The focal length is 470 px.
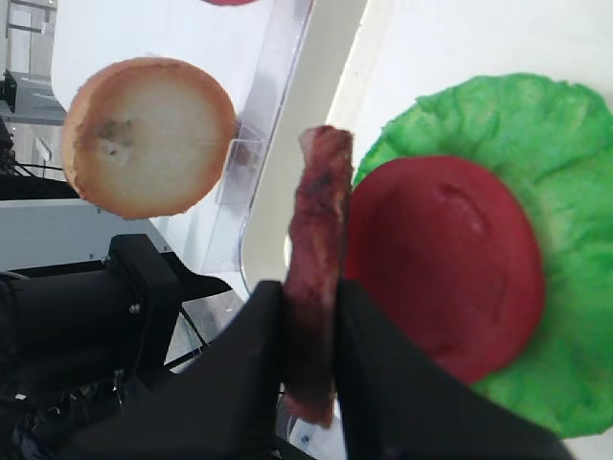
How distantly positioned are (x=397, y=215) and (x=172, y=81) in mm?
147

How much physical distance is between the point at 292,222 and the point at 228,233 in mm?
186

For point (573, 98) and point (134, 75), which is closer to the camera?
point (573, 98)

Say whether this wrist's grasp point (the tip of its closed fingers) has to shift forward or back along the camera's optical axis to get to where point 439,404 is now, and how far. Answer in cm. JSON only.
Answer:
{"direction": "back", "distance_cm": 5.7}

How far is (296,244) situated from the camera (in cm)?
10.9

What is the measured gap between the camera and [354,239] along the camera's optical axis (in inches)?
7.00

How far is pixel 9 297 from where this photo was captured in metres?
0.35

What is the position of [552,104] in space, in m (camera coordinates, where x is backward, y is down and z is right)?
(-0.140, -0.033, 0.072)

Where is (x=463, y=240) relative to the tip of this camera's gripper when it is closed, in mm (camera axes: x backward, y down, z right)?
(-27, -17, 49)

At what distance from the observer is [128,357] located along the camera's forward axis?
1.362 ft

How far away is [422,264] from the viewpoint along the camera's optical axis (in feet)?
0.52

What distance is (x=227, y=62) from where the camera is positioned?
30.8 cm

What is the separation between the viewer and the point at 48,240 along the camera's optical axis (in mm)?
863

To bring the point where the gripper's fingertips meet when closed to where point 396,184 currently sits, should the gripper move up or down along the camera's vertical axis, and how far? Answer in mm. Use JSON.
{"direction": "up", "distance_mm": 36}

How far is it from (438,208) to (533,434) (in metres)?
0.10

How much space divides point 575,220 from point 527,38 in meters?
0.07

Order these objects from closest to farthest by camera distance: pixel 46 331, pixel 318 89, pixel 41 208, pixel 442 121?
pixel 442 121 → pixel 318 89 → pixel 46 331 → pixel 41 208

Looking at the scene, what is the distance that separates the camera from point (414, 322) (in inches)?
6.36

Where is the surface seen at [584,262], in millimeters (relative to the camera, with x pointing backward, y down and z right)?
(-134, 13, 78)

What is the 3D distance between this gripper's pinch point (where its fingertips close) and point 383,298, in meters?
0.06

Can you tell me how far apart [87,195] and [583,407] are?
0.767 ft

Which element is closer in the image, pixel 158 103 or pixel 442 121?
pixel 442 121

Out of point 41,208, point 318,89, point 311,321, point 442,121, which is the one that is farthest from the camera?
point 41,208

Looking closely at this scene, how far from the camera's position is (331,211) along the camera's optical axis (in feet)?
0.37

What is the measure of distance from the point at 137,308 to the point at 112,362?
0.06m

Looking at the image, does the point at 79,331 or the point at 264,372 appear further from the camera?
the point at 79,331

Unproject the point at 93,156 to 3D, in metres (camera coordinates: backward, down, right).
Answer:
(-0.238, -0.030, -0.109)
